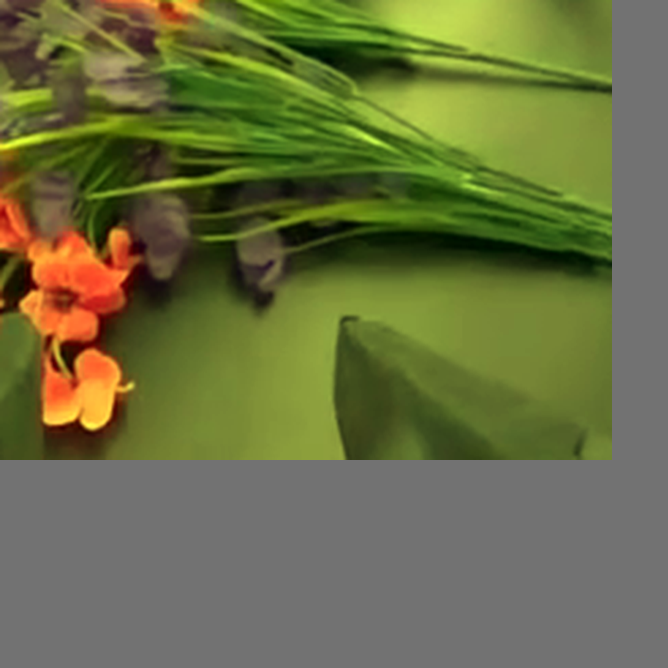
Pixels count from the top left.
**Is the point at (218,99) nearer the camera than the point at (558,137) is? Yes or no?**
Yes.

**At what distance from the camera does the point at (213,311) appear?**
35.2 cm.

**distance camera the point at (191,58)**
36.1 cm.

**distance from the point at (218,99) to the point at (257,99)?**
1.6 cm.

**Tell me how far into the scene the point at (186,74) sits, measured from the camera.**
35.1 cm.

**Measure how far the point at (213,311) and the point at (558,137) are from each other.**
20.6 cm.

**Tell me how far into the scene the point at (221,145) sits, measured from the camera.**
35.5 cm.

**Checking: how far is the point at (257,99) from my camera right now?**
36.4 cm.

